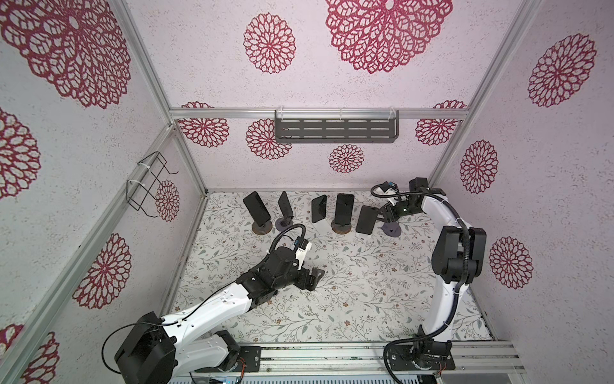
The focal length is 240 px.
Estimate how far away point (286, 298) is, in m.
0.882
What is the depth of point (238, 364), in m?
0.739
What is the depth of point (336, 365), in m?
0.748
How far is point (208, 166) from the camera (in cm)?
115.9
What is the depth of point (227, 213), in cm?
114.7
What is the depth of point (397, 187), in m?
0.884
